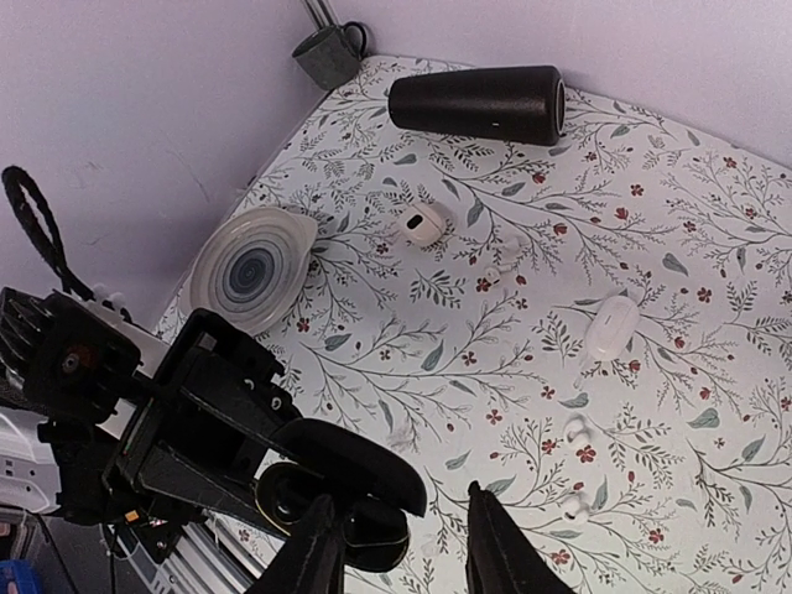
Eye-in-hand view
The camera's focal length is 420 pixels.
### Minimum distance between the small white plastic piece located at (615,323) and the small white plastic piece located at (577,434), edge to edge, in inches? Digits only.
2.1

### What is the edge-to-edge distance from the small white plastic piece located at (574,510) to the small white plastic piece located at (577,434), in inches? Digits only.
1.7

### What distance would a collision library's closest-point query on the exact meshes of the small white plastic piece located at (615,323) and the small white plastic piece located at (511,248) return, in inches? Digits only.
4.1

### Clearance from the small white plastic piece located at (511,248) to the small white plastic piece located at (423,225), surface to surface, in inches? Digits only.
2.6

